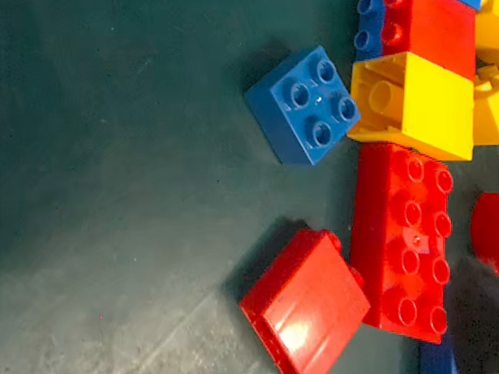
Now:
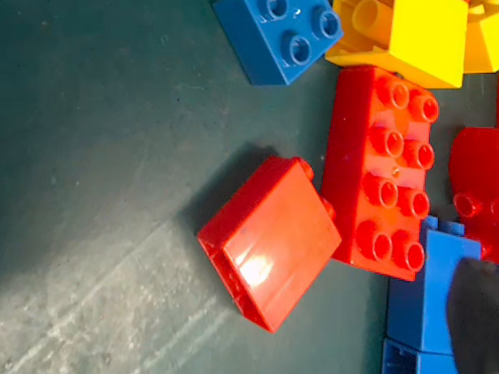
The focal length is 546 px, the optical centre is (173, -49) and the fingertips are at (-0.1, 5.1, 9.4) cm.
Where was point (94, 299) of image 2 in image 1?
[153, 364]
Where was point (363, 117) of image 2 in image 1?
[384, 191]
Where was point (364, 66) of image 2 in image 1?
[382, 143]
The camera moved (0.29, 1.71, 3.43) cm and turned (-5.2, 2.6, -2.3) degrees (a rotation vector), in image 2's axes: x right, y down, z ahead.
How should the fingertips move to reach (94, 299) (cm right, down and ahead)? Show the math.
Match in image 1: (153, 364)
Lens distortion: small, but non-square pixels can throw off triangulation
Depth by eye: about 15.7 cm
Right of the camera: about -2.3 cm
Down from the camera: about 9.3 cm
Offset = (right, down, depth) - fingertips = (-2.3, 9.3, 15.7) - (-0.1, 5.1, 9.4) = (-2.2, 4.2, 6.3) cm
If I closed now, would that point be between the fingertips? no
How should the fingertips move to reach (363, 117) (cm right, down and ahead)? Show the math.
Match in image 1: (384, 191)
Lens distortion: small, but non-square pixels can throw off triangulation
Depth by eye: about 19.8 cm
Right of the camera: about 6.9 cm
Down from the camera: about 5.6 cm
Offset = (right, down, depth) - fingertips = (6.9, 5.6, 19.8) - (-0.1, 5.1, 9.4) = (7.0, 0.5, 10.4) cm
If I closed now, would that point be between the fingertips? no
